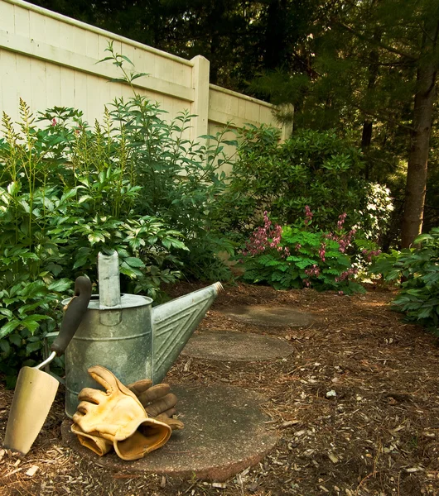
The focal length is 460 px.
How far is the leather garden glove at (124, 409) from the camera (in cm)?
133.9
